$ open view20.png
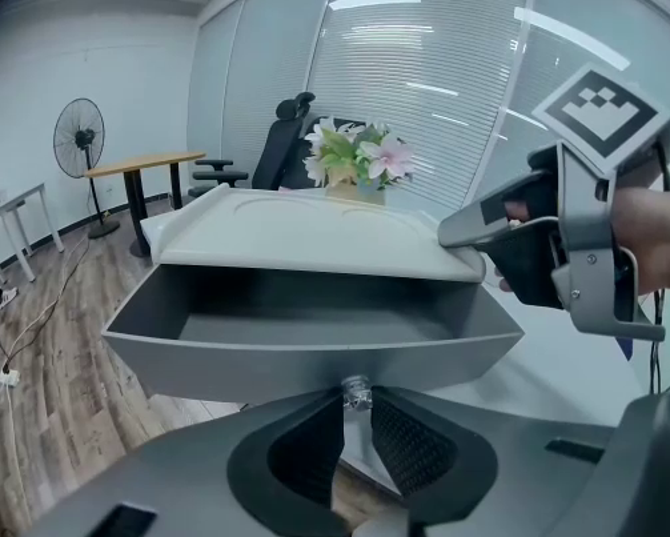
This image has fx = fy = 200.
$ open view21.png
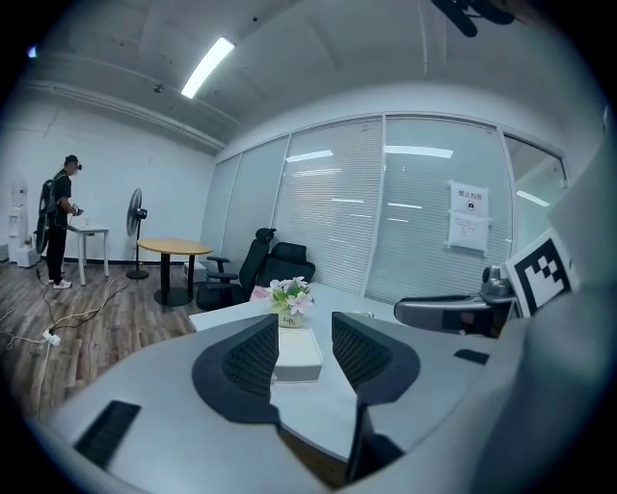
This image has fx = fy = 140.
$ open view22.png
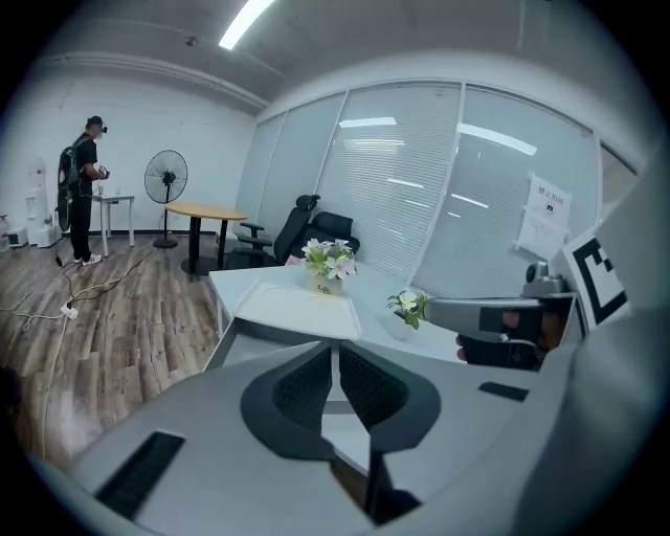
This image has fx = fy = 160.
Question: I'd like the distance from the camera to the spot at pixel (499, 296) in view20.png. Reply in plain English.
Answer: The spot at pixel (499, 296) in view20.png sits about 26 cm away.

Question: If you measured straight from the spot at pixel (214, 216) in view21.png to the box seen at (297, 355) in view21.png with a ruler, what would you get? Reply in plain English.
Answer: Estimated: 282 cm.

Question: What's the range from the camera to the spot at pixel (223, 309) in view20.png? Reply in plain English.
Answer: Roughly 15 cm from the viewpoint.

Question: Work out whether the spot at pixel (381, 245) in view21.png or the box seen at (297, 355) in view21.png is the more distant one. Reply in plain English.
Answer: That's the spot at pixel (381, 245) in view21.png.

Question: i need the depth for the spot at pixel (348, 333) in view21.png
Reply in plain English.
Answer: Depth: 8 cm.

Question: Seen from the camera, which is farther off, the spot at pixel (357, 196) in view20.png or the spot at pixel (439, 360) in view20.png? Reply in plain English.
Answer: I think the spot at pixel (357, 196) in view20.png.

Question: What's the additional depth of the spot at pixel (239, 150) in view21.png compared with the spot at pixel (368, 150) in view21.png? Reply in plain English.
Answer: 106 cm.

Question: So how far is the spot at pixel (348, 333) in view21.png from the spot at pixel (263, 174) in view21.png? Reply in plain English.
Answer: It comes to 206 cm.

